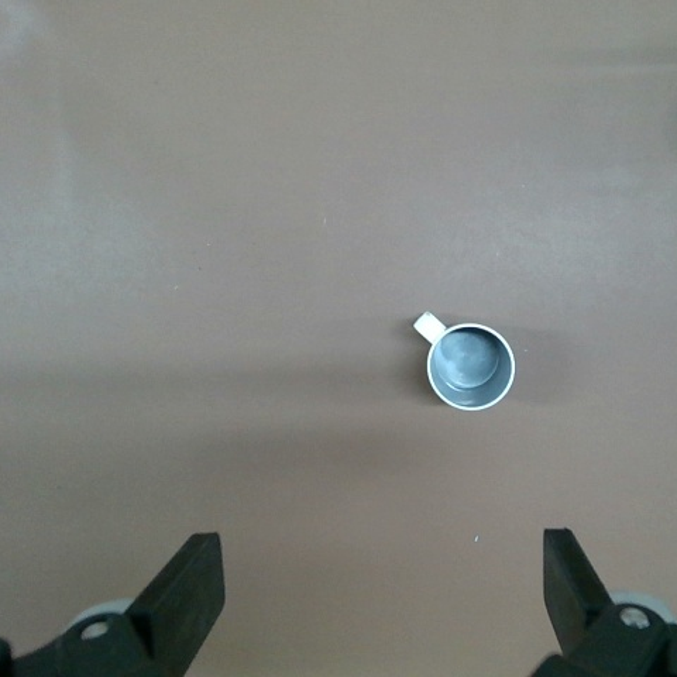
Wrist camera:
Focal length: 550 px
**Tell me whether the jaws would still fall short of the cup seen at <468, 358> once pushed 0.8 metres along their axis.**
No

**Left or right: where is the cup seen at <468, 358> relative to the jaws? Answer in a sentence.**
Relative to the end effector, the cup seen at <468, 358> falls on the right.

